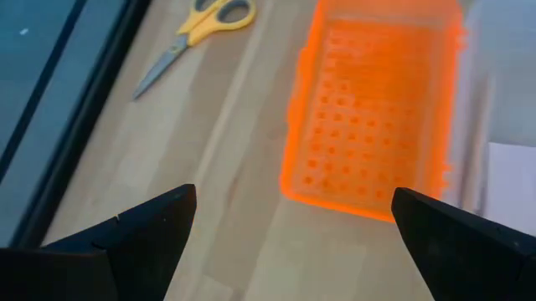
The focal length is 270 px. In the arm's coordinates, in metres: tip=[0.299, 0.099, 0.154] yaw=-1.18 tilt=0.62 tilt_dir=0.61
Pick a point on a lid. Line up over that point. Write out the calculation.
Lid: pixel (378, 117)
Going straight down, the gripper lands at: (307, 214)
Gap right in the picture ≈ 0.073 m
Gap up in the picture ≈ 0.093 m
Picture right, in the arm's axes = (cos(yaw), sin(yaw)) = (cos(-1.18), sin(-1.18)) = (0.381, -0.925)
Picture up, in the arm's axes = (-sin(yaw), cos(yaw)) = (0.925, 0.381)
Move = gap right · picture right + gap up · picture up = 0.073 · (0.381, -0.925) + 0.093 · (0.925, 0.381) = (0.114, -0.032) m
Target = tip + move = (0.299, 0.099) + (0.114, -0.032) = (0.413, 0.067) m
Length of the move = √(0.114² + (-0.032)²) = 0.118 m
Lined up before moving (within 0.02 m)? 0.118 ≥ 0.02, so no
